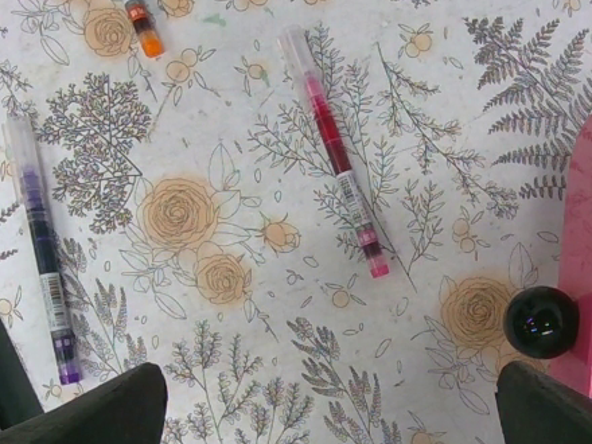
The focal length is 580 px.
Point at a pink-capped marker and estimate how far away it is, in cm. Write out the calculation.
Position in the image: (302, 67)
Edges: (289, 29), (379, 276)
Apparent span = √((379 − 289)² + (276 − 29)²) = 263 px
True span ≈ 14.1 cm
Distance = focal length × true span ÷ apparent span = 580 × 14.1 ÷ 263 = 31.1 cm
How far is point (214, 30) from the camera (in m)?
0.32
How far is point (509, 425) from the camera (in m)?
0.14
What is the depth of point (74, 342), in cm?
30.6
